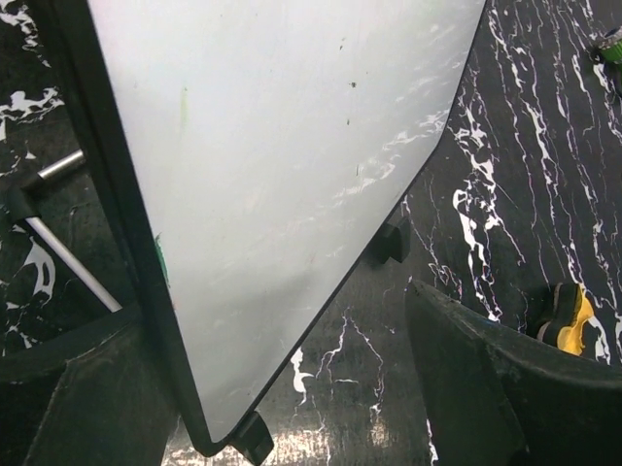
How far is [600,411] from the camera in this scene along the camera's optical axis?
52 mm

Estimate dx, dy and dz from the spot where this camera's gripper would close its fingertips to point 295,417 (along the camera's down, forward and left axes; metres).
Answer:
(0.085, 0.086, 0.004)

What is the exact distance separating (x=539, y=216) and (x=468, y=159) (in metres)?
0.095

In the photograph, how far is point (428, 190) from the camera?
33.4 cm

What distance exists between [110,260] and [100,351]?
0.147 m

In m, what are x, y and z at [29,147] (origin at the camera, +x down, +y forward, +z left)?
(-0.044, 0.209, 0.142)

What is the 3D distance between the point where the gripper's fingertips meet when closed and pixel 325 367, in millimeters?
120

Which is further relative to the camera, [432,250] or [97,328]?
[432,250]

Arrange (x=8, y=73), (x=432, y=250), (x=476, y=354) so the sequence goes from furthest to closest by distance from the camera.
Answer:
1. (x=432, y=250)
2. (x=8, y=73)
3. (x=476, y=354)

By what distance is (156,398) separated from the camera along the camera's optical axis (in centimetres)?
11.1

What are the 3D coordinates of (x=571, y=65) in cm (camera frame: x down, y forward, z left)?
(-20.3, 50.9, -31.5)

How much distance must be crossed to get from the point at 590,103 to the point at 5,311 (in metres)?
0.602

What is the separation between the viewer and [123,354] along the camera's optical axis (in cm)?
9.0

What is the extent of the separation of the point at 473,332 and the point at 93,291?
18.2cm

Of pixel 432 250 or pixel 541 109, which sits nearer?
pixel 432 250

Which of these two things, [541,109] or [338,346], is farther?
[541,109]

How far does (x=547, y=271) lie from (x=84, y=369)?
39.7cm

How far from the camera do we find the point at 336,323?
10.37 inches

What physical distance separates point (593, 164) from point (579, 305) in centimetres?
20.9

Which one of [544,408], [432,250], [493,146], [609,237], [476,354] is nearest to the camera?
[544,408]

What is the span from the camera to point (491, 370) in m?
0.082

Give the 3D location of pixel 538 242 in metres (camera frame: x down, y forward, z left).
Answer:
(0.008, 0.384, -0.208)

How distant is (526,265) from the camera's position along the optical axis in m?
0.367

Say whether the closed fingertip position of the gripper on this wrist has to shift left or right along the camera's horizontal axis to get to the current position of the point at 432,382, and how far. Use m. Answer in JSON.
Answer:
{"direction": "right", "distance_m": 0.039}

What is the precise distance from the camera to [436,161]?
348 millimetres

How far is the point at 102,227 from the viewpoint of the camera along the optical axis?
21.6cm

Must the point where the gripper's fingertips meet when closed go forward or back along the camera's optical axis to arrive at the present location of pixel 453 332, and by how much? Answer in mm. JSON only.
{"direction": "back", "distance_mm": 48}
